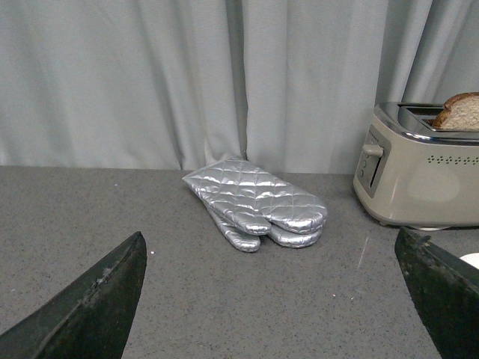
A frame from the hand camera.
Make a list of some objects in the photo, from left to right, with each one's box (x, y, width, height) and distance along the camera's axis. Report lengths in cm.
- white curtain: [0, 0, 479, 174]; 57.1 cm
- silver oven mitt: [183, 156, 144, 80]; 55.0 cm
- silver oven mitt: [205, 204, 117, 49]; 47.6 cm
- beige toaster: [353, 102, 126, 128]; 46.3 cm
- bread slice: [431, 92, 48, 39]; 45.5 cm

